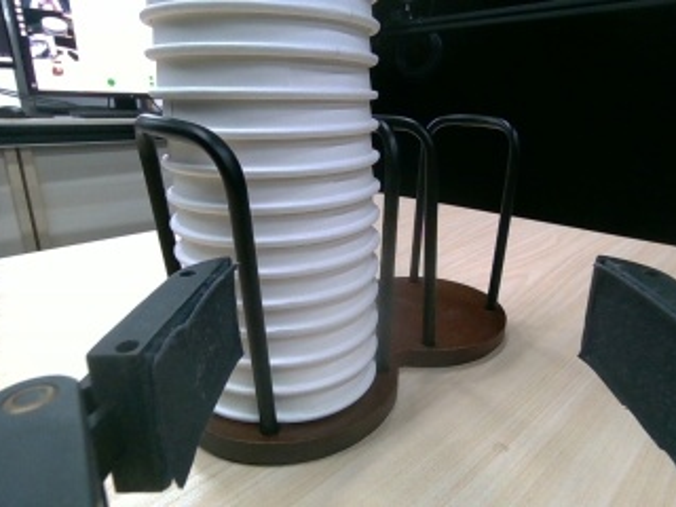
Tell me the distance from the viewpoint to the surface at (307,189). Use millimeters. It's 160 mm away.
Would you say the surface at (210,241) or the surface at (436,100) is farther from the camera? the surface at (436,100)
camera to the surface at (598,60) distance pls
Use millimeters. 1043 mm or so.
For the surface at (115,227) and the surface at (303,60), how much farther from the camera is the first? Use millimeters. Just about 1293 mm.
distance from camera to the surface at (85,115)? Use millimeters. Depth: 1424 mm.
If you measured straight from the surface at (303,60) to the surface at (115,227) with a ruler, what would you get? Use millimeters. Straight line: 1456 mm.
